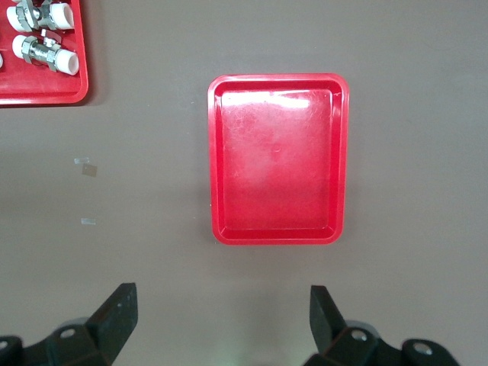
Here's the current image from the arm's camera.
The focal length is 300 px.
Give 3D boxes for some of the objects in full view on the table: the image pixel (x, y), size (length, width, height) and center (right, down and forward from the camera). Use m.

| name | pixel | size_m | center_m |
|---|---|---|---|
| red plastic tray | [277, 142] | [0.324, 0.260, 0.031] | [0.066, -0.041, 0.584] |

